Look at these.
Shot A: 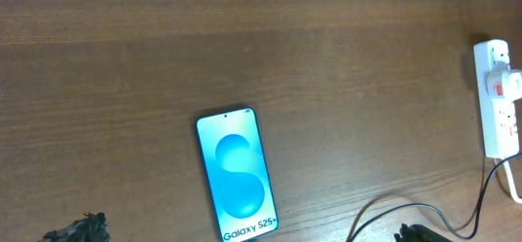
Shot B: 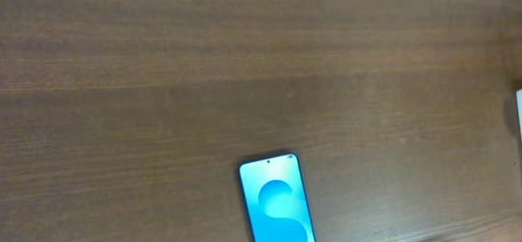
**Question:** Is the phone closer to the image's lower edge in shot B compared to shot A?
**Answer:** Yes

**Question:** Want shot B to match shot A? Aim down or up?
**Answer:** Down

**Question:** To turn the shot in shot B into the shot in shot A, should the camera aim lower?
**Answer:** Yes

